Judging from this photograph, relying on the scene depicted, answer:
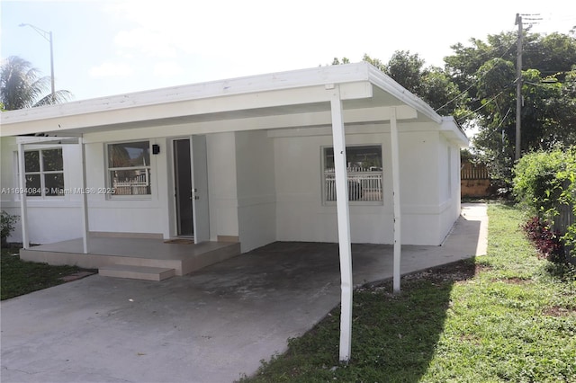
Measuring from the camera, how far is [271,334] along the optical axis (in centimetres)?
440

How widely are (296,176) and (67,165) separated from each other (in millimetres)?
5665

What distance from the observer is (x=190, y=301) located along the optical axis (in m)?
5.58

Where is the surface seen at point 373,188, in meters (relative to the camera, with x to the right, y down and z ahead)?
(1.81, -0.07, 9.19)

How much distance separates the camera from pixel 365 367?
3527mm

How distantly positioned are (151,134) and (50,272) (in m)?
3.03

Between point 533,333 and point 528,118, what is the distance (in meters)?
17.1

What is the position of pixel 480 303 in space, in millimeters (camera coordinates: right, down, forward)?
(2203, 1284, 4938)

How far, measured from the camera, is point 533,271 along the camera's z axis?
20.3ft

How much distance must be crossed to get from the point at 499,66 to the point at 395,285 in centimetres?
1631

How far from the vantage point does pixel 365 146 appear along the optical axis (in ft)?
30.2

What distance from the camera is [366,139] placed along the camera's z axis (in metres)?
9.11

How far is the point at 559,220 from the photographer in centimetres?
703

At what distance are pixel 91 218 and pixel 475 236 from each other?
8.86 meters

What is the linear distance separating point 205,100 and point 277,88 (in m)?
0.97

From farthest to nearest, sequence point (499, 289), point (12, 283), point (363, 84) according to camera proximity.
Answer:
point (12, 283), point (499, 289), point (363, 84)

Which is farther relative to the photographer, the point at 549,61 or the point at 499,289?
the point at 549,61

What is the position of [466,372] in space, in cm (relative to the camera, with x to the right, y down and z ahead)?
(138, 140, 333)

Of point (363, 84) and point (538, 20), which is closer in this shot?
point (363, 84)

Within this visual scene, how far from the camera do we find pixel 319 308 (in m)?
5.12

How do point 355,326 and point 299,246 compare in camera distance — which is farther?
point 299,246

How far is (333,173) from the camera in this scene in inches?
379

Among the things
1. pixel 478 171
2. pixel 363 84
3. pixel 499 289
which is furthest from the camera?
pixel 478 171
